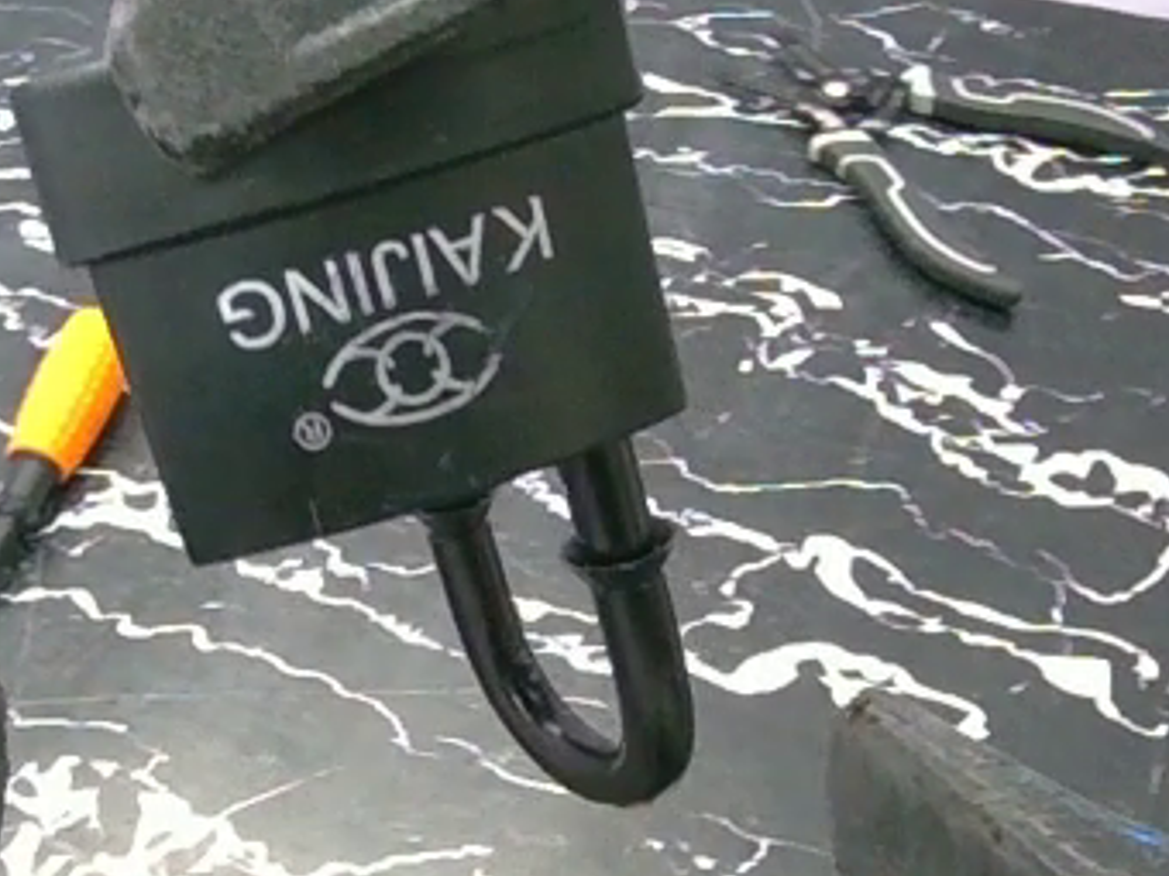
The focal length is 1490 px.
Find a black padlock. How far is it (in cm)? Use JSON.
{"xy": [383, 297], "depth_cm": 13.5}
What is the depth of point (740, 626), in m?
0.434
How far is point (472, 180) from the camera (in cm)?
13.3
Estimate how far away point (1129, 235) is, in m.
0.535
